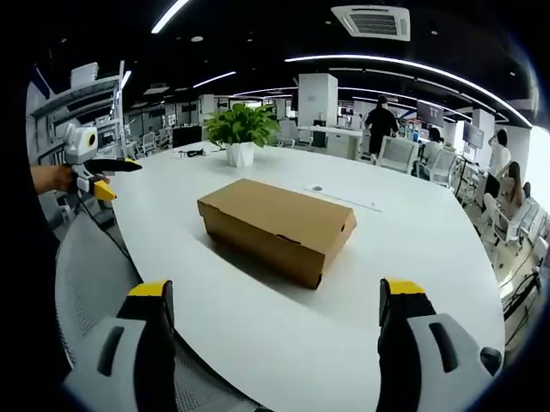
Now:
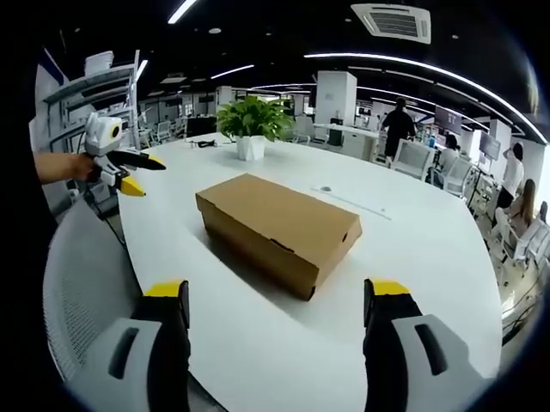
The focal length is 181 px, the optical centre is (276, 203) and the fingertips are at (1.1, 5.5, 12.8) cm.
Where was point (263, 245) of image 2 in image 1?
[269, 242]
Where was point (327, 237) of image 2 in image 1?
[327, 228]
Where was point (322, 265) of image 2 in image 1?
[327, 252]
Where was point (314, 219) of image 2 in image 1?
[314, 214]
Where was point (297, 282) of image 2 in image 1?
[304, 272]
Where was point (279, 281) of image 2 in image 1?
[286, 273]
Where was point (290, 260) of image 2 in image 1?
[297, 252]
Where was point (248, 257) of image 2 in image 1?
[255, 255]
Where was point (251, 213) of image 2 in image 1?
[255, 213]
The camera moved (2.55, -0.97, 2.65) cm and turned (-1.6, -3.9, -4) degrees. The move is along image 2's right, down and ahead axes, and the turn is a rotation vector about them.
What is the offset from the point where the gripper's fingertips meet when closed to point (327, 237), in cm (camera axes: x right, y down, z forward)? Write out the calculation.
Same point in image 1: (327, 228)
Lens distortion: small
Corrected for the turn = (327, 228) rotated by (1.6, 3.9, 4) degrees = (339, 227)
Shift in x = 339 - 327 = 12 px
Pixels from centre = 339 - 276 = 63 px
Depth = (focal length · move right - pixels from centre · move ahead) / shift = (181 · 2.55 - 63 · 2.65) / 12 = (461.55 - 166.95) / 12 = 294.6 / 12 = 24.6 cm
Right of the camera ≈ 7.3 cm
Down from the camera ≈ 4.8 cm
Offset = (right, down, depth) - fingertips = (7.3, 4.8, 24.6) - (1.1, 5.5, 12.8) = (6.2, -0.7, 11.8) cm
Would closing now pinch that exact spot? no
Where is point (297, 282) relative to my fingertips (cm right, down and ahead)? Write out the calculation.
Same point in image 1: (304, 272)
Lens distortion: small
Corrected for the turn = (304, 272) rotated by (1.6, 3.9, 4) degrees = (312, 269)
Shift in x = 312 - 297 = 15 px
Pixels from centre = 312 - 276 = 36 px
Depth = (focal length · move right - pixels from centre · move ahead) / shift = (181 · 2.55 - 36 · 2.65) / 15 = (461.55 - 95.4) / 15 = 366.15 / 15 = 24.4 cm
Right of the camera ≈ 3.1 cm
Down from the camera ≈ 11.6 cm
Offset = (right, down, depth) - fingertips = (3.1, 11.6, 24.4) - (1.1, 5.5, 12.8) = (2.0, 6.1, 11.6) cm
Would closing now pinch that exact spot? no
